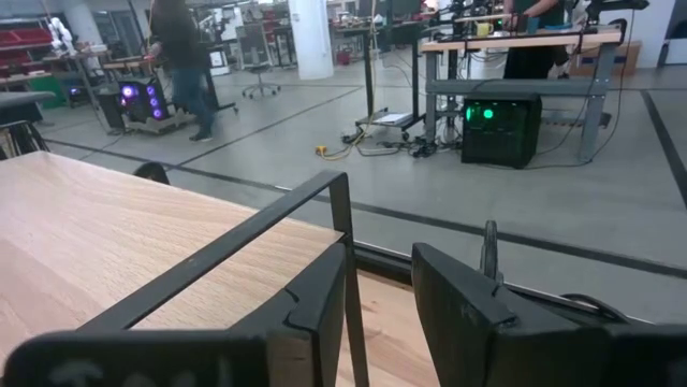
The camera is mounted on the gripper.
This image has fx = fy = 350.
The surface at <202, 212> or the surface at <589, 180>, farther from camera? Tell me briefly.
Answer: the surface at <589, 180>
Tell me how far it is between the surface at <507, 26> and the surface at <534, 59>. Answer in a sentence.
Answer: It comes to 31 cm.
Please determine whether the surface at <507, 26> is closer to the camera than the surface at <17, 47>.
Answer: Yes
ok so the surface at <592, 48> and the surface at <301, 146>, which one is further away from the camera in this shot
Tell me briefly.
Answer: Farther: the surface at <301, 146>
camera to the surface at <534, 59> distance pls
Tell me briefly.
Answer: Approximately 246 cm.
